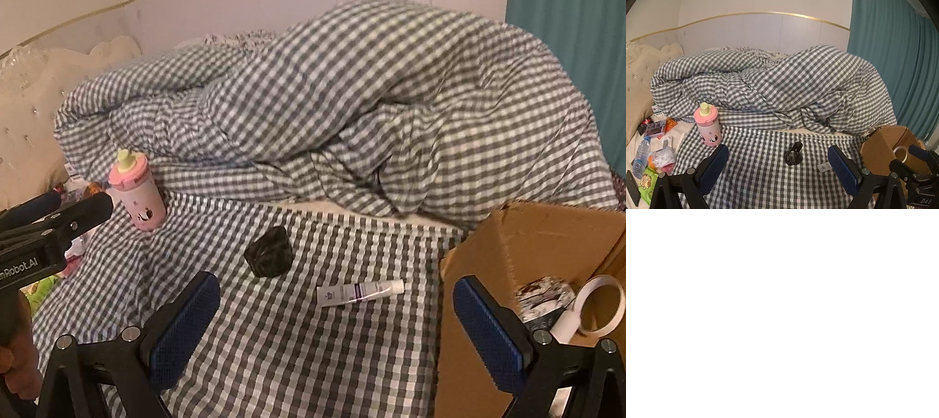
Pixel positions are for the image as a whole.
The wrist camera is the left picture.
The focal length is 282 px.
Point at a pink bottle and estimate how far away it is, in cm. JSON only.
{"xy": [137, 196], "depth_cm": 41.8}
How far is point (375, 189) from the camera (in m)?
0.499
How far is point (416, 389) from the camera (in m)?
0.251
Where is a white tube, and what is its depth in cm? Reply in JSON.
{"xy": [360, 291], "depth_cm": 35.2}
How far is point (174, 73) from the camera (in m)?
0.493
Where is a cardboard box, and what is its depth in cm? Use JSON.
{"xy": [561, 298], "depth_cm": 25.4}
